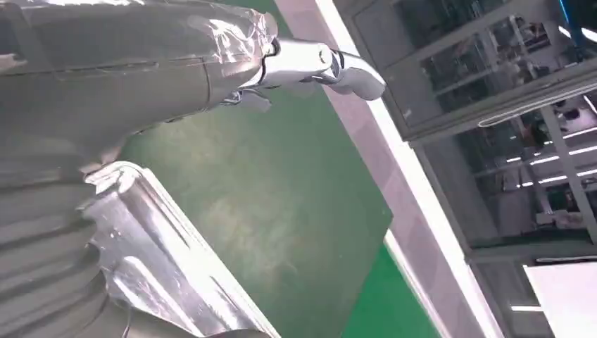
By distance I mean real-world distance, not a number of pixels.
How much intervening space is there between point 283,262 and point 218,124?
234 millimetres

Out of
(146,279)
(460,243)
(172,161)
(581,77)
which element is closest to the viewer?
(146,279)

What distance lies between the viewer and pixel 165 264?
0.267 meters

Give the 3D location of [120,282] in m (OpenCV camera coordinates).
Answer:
(-0.150, 0.091, 0.244)

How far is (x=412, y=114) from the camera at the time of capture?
253.9cm

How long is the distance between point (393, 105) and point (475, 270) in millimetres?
1759

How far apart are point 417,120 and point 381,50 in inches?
25.42

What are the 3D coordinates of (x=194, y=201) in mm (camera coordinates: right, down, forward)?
(-142, 41, 395)

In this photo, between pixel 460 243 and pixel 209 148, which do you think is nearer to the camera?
pixel 209 148

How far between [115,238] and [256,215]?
23.0cm

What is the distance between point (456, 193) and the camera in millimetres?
2660

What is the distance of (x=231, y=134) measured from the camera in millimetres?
469

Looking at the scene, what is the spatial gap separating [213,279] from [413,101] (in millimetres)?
2510

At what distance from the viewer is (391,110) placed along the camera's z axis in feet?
8.453

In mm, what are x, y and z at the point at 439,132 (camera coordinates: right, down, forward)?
(1116, -307, 2456)

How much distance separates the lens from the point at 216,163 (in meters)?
0.434

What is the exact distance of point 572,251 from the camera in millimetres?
2260

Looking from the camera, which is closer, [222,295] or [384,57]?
[222,295]

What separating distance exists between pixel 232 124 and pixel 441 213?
2.687 m

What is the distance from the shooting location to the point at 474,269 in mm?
2833

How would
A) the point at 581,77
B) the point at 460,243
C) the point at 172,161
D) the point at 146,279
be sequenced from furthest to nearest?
1. the point at 460,243
2. the point at 581,77
3. the point at 172,161
4. the point at 146,279

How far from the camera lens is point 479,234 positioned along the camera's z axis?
2712 millimetres

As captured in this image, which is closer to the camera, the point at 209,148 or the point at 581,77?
the point at 209,148
